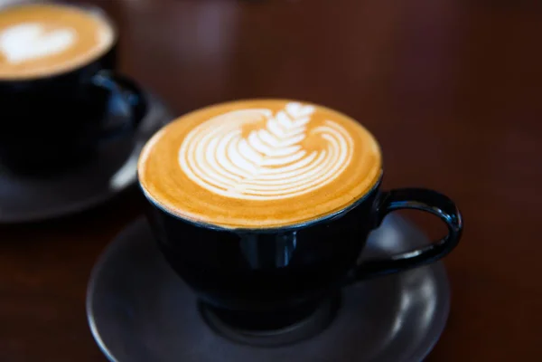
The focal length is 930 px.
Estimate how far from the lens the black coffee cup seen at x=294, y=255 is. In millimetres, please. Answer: The range from the camera to the black coffee cup seen at x=294, y=255 is 350 millimetres.
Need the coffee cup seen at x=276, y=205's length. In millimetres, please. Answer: In the real world, the longest dimension of the coffee cup seen at x=276, y=205 is about 128 millimetres.
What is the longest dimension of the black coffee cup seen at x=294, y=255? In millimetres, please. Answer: The maximum extent of the black coffee cup seen at x=294, y=255 is roughly 112 millimetres.
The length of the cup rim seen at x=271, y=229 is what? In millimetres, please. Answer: The maximum extent of the cup rim seen at x=271, y=229 is roughly 85 millimetres.
